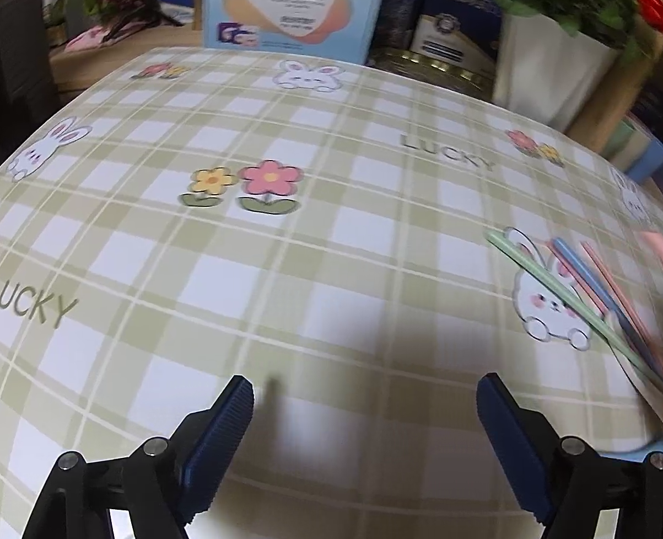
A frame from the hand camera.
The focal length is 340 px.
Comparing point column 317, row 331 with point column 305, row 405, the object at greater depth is point column 317, row 331.
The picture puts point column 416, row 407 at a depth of 142 mm.
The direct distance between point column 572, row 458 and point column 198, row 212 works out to 211 mm.
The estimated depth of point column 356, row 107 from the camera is 304 mm.
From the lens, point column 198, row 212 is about 195 mm away.
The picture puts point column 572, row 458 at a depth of 56 mm.
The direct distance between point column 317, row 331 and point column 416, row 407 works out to 58 mm.
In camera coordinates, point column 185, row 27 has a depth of 558 mm.
